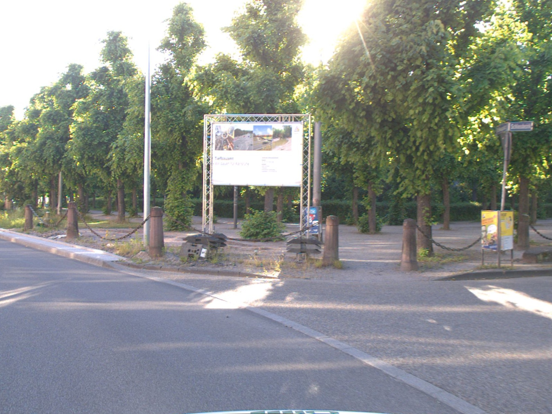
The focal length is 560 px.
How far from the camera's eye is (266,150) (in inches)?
557

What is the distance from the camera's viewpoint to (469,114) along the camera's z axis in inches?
557

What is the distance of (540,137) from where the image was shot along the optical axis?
18.7 m

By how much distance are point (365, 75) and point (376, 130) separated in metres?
1.99

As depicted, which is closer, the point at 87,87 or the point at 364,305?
the point at 364,305

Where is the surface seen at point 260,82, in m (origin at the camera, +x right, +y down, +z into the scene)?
(-0.53, -4.07, 19.03)

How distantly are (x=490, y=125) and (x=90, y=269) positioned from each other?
11.8 metres

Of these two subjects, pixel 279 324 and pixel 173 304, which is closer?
pixel 279 324

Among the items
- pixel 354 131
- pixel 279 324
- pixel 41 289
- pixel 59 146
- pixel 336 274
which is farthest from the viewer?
pixel 59 146

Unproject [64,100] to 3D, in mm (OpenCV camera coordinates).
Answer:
(-13692, -6547, 35736)

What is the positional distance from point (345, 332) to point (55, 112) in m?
33.2

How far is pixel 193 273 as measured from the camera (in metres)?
12.2

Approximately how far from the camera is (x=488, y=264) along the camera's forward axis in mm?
13087

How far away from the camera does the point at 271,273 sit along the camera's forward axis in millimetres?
12072

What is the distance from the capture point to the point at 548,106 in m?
19.2

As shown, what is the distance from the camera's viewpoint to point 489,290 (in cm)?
1013

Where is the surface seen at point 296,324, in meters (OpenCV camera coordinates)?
(0.26, 1.44, 7.15)

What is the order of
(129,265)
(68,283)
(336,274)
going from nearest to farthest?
1. (68,283)
2. (336,274)
3. (129,265)

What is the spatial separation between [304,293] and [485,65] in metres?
7.85

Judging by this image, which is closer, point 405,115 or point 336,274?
point 336,274

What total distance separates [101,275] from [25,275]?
1662mm

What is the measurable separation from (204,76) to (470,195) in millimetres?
54473

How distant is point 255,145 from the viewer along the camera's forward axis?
1419cm
